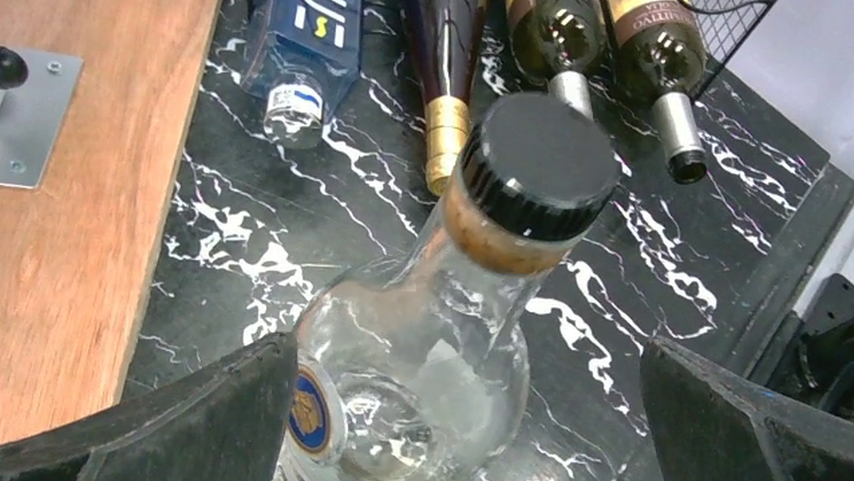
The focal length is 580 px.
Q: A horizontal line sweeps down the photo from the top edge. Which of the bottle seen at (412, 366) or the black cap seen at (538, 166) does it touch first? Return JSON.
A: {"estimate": "the black cap"}
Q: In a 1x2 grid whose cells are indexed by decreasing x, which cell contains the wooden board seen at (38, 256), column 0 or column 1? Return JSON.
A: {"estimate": "column 1"}
